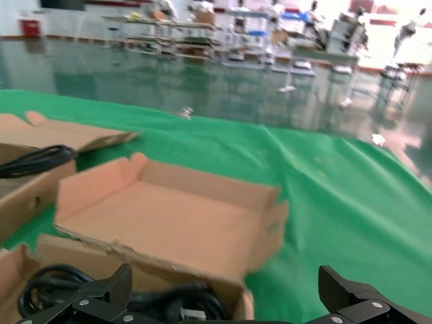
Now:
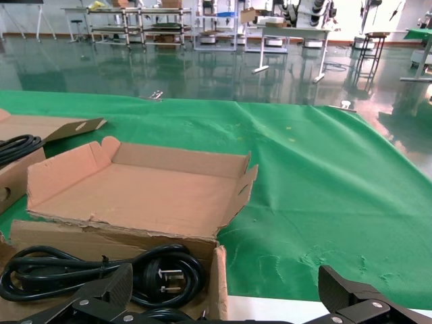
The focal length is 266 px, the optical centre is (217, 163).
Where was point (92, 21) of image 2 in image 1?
[127, 30]
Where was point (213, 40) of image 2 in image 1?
[241, 57]
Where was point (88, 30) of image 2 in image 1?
[123, 37]
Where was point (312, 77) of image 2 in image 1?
[337, 101]
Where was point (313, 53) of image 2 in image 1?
[341, 78]
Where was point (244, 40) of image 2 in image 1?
[272, 60]
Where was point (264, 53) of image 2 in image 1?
[291, 74]
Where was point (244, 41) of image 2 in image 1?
[272, 60]
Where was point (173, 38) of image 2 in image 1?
[201, 52]
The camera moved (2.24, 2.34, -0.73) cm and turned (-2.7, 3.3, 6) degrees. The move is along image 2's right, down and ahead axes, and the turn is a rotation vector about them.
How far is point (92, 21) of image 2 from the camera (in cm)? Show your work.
In image 1: (127, 30)
Lens distortion: small
Corrected for the turn = (127, 30) rotated by (2.7, -3.3, -6) degrees = (92, 22)
Disparity in y = 22 − 21 = 1 px, too small to triangulate
Depth ≈ 509.0 cm
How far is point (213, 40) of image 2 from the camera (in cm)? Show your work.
In image 1: (241, 57)
Lens distortion: small
Corrected for the turn = (241, 57) rotated by (2.7, -3.3, -6) degrees = (214, 41)
Disparity in x = 214 − 213 = 1 px, too small to triangulate
Depth ≈ 491.6 cm
